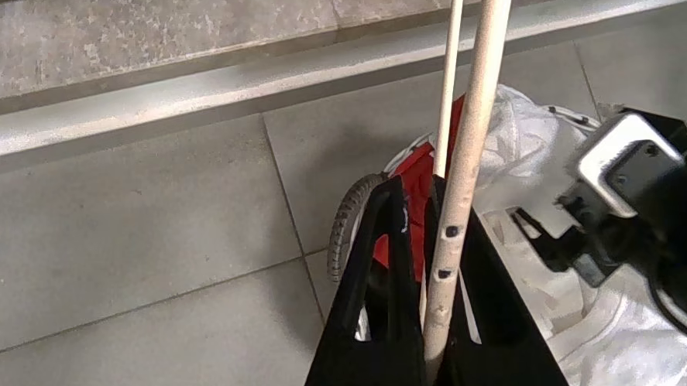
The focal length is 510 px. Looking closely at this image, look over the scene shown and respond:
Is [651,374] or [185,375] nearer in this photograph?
[651,374]

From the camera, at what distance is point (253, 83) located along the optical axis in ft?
2.433

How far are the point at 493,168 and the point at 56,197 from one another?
652mm

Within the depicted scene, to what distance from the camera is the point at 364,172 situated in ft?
2.830

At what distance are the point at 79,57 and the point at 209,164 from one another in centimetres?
30.9

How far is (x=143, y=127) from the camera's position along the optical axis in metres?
0.748

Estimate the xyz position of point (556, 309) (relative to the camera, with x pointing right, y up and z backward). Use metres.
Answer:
(0.179, -0.098, -0.410)

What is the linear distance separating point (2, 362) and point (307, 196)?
0.500m

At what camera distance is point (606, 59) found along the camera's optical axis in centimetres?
95.7

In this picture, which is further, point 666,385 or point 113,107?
point 113,107

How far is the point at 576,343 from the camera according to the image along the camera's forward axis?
417mm

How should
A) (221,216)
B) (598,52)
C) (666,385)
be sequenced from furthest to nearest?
(598,52) → (221,216) → (666,385)

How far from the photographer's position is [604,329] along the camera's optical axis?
432mm

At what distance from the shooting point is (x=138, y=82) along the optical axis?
0.560 metres

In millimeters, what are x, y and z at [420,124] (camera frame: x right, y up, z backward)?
(136, 121, -888)

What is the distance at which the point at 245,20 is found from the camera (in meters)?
0.555

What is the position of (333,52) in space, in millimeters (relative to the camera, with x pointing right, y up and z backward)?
(-14, 198, -725)

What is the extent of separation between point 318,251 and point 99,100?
38.3 centimetres

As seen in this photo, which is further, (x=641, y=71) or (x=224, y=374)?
(x=641, y=71)

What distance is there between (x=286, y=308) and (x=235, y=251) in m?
0.122

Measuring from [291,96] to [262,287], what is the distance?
1.005 feet

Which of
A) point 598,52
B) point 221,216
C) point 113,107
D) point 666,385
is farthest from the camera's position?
point 598,52

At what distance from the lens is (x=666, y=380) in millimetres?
421
